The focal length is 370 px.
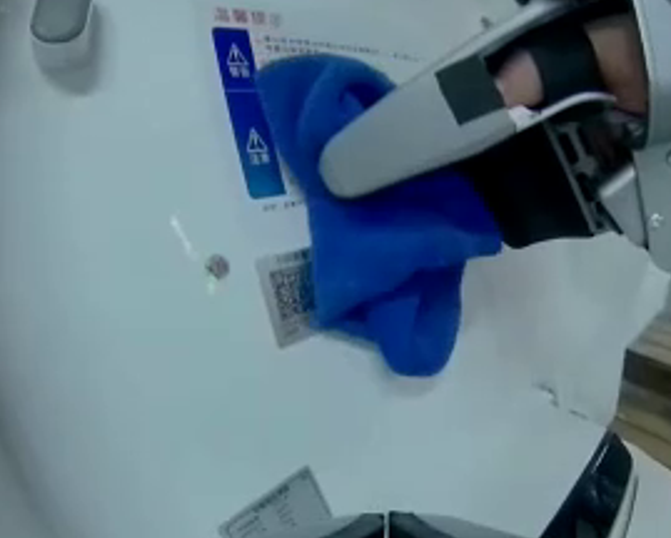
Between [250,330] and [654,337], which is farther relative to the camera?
[654,337]

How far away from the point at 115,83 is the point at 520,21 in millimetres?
139

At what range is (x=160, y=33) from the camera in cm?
14.1

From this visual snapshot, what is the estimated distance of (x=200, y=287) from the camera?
0.475ft

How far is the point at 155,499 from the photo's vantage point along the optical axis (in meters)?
0.124

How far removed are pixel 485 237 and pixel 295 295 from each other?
8.5 cm

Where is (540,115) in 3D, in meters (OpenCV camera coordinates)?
(0.063, -0.050, 0.107)

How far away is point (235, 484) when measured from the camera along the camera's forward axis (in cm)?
14.3

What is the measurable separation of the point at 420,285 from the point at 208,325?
0.091 metres

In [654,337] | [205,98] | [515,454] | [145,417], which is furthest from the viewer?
[654,337]

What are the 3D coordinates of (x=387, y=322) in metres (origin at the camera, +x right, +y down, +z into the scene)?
(0.023, 0.024, 0.165)

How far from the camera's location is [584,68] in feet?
0.320

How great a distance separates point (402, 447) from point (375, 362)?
0.181ft

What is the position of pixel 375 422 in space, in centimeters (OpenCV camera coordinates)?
(2.0, 7.9, 18.4)

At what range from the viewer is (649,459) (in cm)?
24.4

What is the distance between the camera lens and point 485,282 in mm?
242

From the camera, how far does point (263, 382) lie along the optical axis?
0.155m

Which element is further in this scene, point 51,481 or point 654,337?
point 654,337

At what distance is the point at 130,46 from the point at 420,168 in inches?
4.79

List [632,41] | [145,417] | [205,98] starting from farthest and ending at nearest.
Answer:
[205,98]
[145,417]
[632,41]

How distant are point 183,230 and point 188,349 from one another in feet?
0.149

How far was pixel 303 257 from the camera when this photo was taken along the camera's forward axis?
6.69 inches

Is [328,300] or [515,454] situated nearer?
[328,300]
